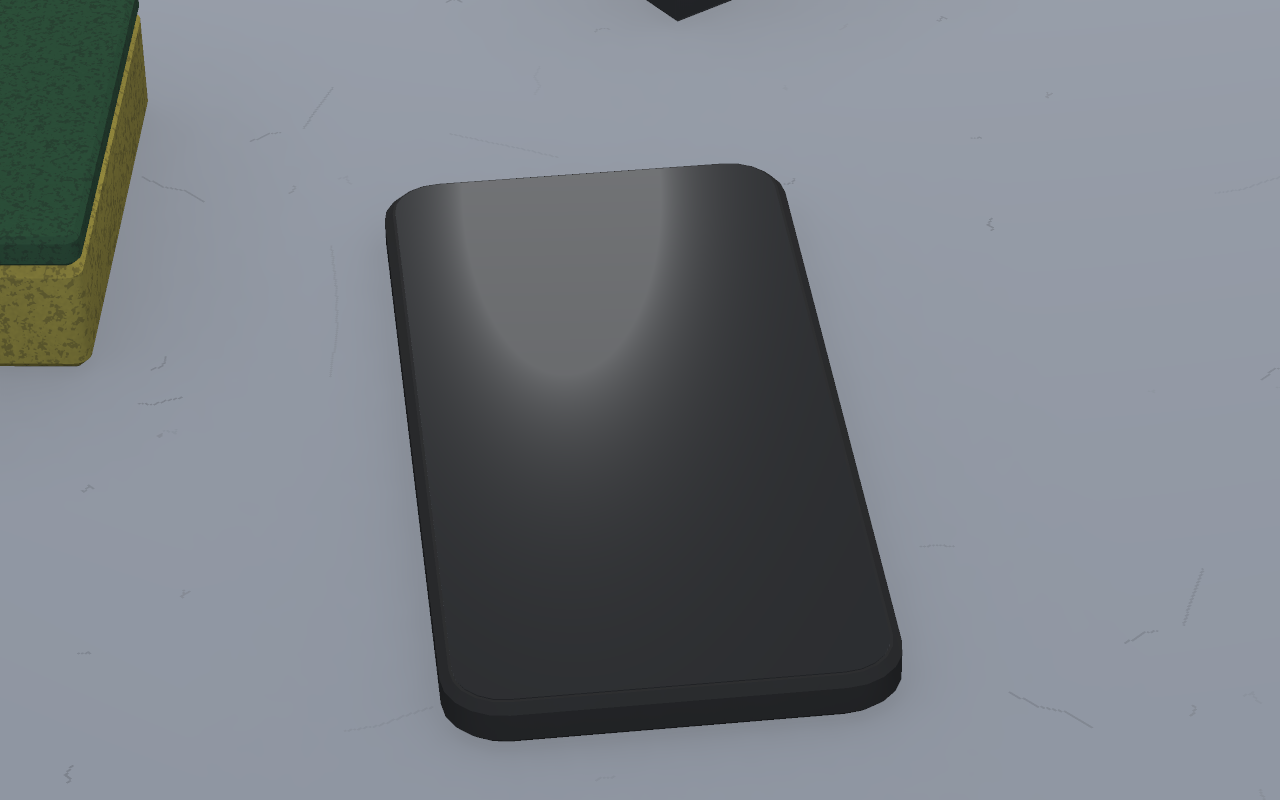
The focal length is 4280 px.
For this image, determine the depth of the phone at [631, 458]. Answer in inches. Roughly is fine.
28 inches
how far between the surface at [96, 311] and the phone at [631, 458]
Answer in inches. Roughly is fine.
4 inches
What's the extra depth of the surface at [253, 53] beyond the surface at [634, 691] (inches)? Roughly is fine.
7 inches
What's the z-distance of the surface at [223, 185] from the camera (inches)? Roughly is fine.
31 inches
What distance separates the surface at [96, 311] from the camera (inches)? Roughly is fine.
30 inches
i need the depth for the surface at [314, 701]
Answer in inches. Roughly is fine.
27 inches
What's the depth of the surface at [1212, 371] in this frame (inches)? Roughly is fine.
29 inches
